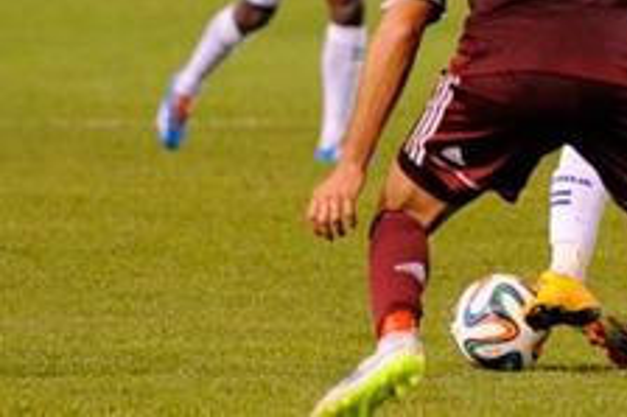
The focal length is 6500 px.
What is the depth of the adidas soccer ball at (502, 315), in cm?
1854.7
